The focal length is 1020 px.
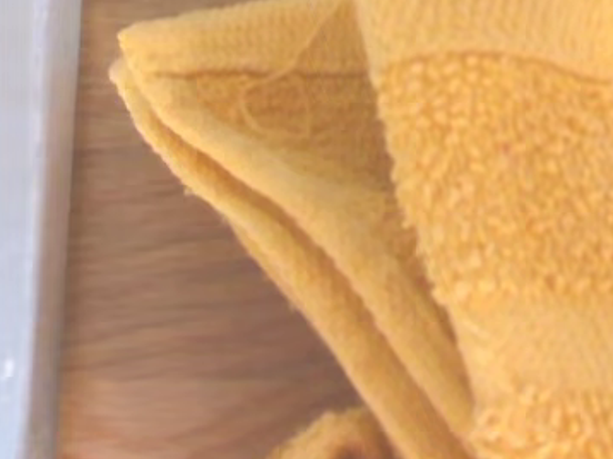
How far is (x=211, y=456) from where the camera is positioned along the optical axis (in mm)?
205

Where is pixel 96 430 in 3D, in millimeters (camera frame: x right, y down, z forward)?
(-41, 39, 205)

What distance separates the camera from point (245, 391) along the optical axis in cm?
20.7

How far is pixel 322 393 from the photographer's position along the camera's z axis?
0.680ft

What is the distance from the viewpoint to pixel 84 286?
20.7 centimetres

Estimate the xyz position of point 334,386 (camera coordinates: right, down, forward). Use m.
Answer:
(0.006, 0.032, 0.208)

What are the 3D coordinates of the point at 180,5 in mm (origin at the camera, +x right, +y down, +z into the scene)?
(-26, -47, 214)

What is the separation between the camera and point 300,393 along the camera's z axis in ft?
0.680

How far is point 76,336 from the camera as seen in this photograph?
20.6 cm

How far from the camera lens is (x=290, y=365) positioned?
0.208 meters

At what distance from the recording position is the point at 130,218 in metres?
0.212

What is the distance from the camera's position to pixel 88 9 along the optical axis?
0.697 ft
